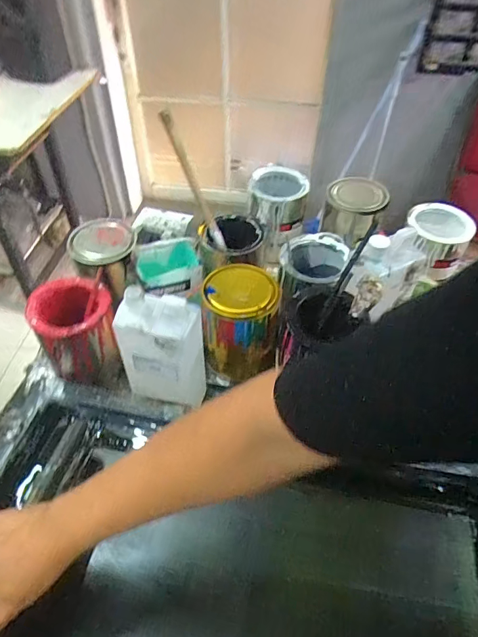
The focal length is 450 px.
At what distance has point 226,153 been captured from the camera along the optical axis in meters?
2.132

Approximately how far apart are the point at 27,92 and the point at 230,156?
102.2cm

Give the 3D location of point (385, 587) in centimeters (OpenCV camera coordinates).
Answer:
(16.1, 29.5, 49.1)

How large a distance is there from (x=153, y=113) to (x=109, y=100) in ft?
0.631

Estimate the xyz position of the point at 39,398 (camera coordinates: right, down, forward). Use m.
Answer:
(-0.274, 0.110, 0.615)

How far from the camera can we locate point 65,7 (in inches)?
61.78

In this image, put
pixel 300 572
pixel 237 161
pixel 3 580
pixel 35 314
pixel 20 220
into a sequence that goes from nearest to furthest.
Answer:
1. pixel 3 580
2. pixel 300 572
3. pixel 35 314
4. pixel 20 220
5. pixel 237 161

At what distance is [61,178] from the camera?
206.3 centimetres

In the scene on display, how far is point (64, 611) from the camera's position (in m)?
0.482

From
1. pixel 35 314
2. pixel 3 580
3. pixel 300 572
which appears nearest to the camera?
pixel 3 580

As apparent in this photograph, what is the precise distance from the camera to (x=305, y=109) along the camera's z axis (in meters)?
2.266

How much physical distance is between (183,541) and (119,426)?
18.0 cm

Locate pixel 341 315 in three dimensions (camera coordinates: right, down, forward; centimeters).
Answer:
(13.5, -0.4, 59.2)

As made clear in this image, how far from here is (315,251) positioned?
70.5 centimetres

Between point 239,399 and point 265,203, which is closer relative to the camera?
point 239,399

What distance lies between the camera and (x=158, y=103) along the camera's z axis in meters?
2.004

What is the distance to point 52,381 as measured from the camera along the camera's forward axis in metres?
0.643

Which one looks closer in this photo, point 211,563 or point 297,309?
point 211,563

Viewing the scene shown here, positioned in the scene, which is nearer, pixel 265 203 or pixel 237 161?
pixel 265 203

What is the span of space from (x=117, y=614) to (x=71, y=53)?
6.122 ft

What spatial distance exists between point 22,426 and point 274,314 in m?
0.363

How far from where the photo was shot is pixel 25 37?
160.9cm

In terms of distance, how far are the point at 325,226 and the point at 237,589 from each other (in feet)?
1.876
